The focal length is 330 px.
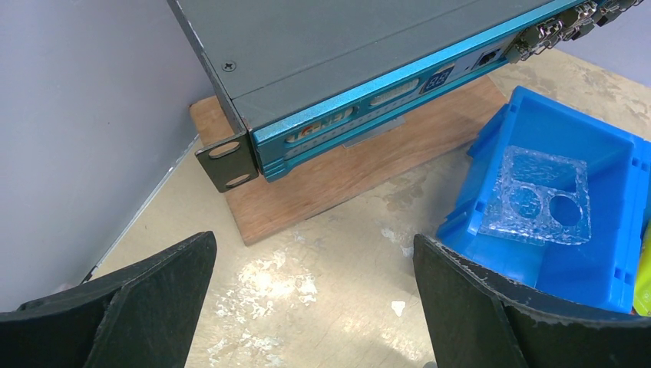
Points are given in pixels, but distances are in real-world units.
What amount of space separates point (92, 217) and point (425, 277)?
0.417m

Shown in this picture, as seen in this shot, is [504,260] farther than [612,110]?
No

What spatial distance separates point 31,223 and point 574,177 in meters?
0.585

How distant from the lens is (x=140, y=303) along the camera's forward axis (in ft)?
0.291

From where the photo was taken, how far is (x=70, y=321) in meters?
0.064

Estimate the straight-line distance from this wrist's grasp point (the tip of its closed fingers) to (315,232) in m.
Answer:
0.279

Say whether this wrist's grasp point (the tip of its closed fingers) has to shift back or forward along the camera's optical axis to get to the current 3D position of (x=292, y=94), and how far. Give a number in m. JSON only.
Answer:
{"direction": "back", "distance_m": 0.024}

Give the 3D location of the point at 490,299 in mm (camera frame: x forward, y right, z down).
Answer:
(78, 38, 27)

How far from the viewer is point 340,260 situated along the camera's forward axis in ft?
1.357

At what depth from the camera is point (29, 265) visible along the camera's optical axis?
344 mm

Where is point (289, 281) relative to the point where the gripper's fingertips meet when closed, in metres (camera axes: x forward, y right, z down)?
(0.251, -0.041, 0.092)

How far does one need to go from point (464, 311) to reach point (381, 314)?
1.062 feet

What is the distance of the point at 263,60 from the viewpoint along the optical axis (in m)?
0.129

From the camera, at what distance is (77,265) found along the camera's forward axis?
40.3 cm

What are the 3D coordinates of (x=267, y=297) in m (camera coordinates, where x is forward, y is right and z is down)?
(0.391, -0.074, 0.132)

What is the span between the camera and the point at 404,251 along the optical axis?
0.423m

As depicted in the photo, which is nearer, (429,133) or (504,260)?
(504,260)

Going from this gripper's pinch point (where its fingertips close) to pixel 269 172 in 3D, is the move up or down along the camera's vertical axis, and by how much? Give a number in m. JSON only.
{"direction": "up", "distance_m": 0.030}

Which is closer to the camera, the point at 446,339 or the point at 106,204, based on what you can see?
the point at 446,339

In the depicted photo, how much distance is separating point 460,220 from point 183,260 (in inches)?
11.82

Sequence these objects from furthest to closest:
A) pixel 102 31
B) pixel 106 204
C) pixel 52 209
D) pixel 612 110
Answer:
pixel 612 110 → pixel 106 204 → pixel 52 209 → pixel 102 31

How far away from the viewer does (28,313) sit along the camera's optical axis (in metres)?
0.063

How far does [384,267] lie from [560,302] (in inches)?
13.65

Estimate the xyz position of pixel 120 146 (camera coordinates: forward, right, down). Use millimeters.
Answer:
(381, -243, -46)

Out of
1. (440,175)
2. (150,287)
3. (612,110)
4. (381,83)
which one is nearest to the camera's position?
(150,287)

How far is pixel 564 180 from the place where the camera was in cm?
38.3

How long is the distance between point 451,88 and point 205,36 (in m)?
0.127
